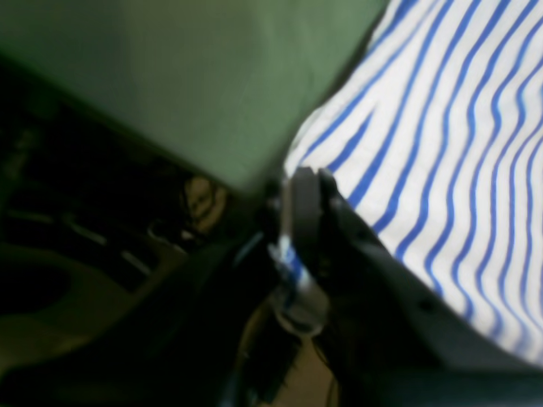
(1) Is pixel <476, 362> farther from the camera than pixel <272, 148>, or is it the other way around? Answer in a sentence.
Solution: Of pixel <476, 362> and pixel <272, 148>, the one with the larger depth is pixel <272, 148>.
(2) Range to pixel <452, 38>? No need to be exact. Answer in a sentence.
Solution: The distance from the camera to pixel <452, 38> comes out to 192 millimetres.
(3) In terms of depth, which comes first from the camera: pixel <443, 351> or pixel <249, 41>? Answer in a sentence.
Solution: Depth-wise, of pixel <443, 351> and pixel <249, 41>, the nearer is pixel <443, 351>.
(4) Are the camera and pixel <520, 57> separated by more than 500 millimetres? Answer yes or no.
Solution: no
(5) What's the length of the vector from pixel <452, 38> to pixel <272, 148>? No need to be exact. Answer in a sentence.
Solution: The 3D distance between pixel <452, 38> and pixel <272, 148> comes to 138 millimetres.
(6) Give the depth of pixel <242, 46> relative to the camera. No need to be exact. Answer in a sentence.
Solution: The distance from the camera to pixel <242, 46> comes out to 192 millimetres.
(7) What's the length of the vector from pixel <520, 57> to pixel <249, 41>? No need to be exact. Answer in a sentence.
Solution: The distance separating pixel <520, 57> and pixel <249, 41> is roughly 186 millimetres.
